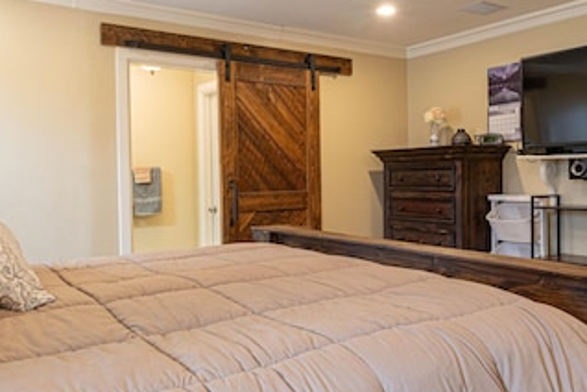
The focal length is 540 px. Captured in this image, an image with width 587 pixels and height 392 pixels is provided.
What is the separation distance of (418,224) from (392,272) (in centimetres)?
261

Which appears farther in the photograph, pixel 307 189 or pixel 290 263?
pixel 307 189

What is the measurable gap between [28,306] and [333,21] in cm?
329

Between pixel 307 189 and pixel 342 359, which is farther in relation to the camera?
pixel 307 189

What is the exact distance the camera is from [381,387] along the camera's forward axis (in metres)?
1.02

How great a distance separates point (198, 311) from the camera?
1.40 meters

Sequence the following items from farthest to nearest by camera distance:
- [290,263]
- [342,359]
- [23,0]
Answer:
1. [23,0]
2. [290,263]
3. [342,359]

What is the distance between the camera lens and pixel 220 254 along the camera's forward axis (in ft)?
7.83

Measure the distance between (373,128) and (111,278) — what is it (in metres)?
3.45

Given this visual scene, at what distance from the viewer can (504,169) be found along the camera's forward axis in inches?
169

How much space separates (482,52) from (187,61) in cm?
239

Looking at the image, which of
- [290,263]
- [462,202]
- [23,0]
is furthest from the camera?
[462,202]

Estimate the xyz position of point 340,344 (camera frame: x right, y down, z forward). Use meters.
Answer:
(0.10, 0.31, 1.12)

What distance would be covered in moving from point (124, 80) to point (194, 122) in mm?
1758

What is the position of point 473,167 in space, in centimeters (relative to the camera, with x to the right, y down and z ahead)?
(138, -22, 408)

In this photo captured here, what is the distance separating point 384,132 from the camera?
16.4ft

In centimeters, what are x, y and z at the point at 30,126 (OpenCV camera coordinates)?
(-163, -43, 339)

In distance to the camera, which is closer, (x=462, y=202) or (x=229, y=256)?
(x=229, y=256)

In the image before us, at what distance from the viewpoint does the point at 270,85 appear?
428 centimetres

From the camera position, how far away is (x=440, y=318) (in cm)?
129

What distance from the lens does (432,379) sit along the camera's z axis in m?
1.07

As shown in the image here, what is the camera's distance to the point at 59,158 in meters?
3.49

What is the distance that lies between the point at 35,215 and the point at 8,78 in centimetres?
85
